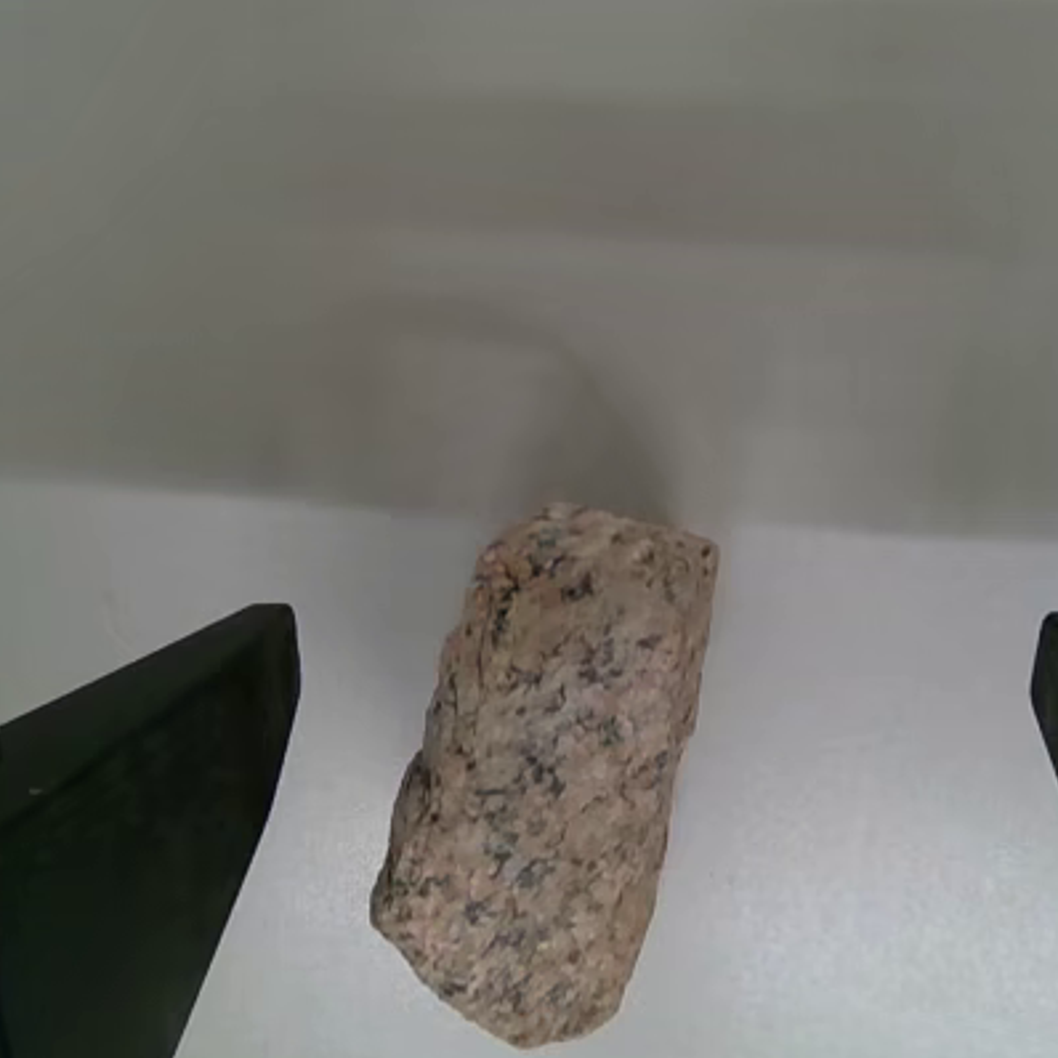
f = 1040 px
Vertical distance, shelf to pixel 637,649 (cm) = 3.3
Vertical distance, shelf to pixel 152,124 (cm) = 0.0
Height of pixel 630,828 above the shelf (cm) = 2.7
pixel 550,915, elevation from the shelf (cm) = 3.1
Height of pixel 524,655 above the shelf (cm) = 3.8
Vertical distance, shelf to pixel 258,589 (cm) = 0.0
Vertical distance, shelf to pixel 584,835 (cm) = 3.2
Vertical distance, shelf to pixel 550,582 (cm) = 3.6
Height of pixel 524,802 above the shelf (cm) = 3.6
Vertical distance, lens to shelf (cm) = 13.0
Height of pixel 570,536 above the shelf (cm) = 3.0
